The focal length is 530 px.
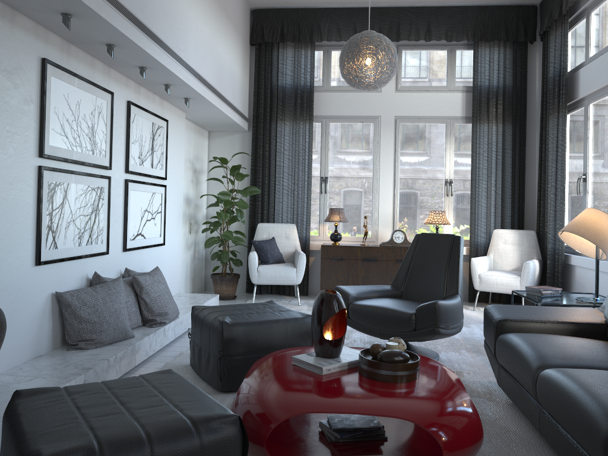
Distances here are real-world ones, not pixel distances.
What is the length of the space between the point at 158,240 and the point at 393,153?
2916 mm

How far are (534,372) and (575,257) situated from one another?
10.1 ft

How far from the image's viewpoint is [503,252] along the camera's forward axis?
562cm

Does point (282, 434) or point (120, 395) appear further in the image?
point (282, 434)

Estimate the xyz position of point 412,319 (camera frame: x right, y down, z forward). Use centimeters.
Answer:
(65, 68, 316)

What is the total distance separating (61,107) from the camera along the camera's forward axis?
2.92 metres

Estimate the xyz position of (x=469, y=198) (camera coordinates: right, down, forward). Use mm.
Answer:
(1885, -94, 5975)

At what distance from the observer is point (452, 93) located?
5.99 m

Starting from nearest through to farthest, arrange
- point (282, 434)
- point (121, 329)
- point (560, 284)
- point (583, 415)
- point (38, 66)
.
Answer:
point (583, 415)
point (282, 434)
point (38, 66)
point (121, 329)
point (560, 284)

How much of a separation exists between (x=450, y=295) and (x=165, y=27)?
2.60m

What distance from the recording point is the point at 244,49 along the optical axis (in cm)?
588

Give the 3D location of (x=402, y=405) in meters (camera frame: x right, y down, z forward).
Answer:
(0.34, 0.69, 1.82)

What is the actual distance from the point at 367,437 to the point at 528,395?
2.50 ft

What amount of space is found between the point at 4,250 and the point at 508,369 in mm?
2492

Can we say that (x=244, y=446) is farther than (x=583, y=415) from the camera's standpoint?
No

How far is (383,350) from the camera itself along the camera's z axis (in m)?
2.13

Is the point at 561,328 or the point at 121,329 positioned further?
the point at 121,329

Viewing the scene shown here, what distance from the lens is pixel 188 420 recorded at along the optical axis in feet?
4.71

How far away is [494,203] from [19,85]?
4.82m

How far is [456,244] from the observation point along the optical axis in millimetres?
3706

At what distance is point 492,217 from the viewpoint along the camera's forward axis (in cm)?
584

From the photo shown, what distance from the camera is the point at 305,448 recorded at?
2.07 m

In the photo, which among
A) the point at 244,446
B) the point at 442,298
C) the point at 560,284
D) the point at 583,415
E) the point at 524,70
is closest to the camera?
the point at 244,446
